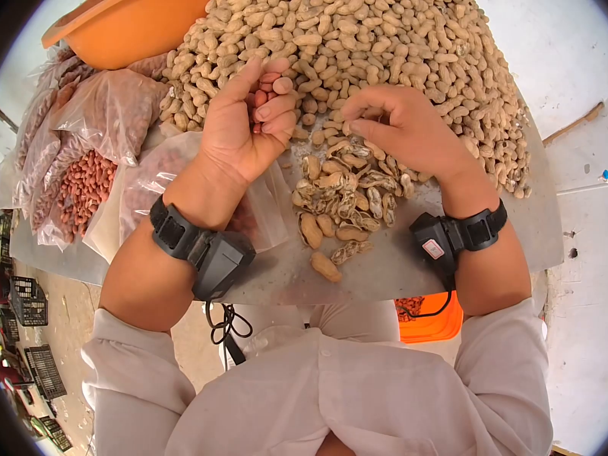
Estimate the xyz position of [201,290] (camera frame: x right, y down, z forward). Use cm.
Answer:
(-9.2, 5.5, 18.8)

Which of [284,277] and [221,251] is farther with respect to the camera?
[284,277]

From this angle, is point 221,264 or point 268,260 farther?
point 268,260

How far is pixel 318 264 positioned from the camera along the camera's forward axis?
236 millimetres

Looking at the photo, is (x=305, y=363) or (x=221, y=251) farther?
(x=305, y=363)

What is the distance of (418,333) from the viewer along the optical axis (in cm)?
76.4

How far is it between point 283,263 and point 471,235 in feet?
0.640

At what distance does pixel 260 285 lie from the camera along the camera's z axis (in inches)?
9.58

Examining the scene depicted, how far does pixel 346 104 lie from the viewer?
0.666ft

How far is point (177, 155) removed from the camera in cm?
24.4

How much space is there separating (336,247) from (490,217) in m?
0.164

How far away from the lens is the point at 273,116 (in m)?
0.185

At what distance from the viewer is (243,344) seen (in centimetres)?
43.9

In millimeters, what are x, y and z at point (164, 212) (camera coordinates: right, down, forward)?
(-118, -13, 172)

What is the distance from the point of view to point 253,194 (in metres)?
0.229

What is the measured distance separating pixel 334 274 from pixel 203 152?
6.73 inches

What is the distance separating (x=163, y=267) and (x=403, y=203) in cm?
26.7

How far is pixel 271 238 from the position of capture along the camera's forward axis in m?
0.217

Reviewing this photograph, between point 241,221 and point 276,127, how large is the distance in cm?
10.5

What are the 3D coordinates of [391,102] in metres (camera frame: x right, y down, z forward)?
(0.073, -0.108, 0.168)

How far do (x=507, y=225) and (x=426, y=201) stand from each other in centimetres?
11.1
